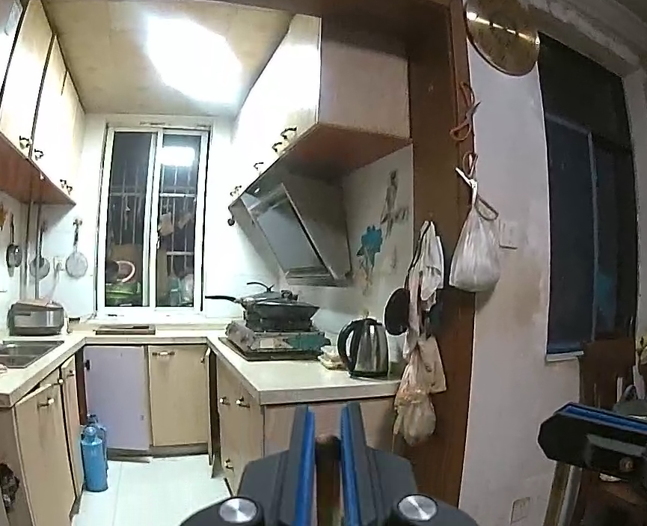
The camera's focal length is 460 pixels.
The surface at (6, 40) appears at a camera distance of 0.8m.
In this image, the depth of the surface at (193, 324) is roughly 3.0m.
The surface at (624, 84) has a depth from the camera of 1.9m.
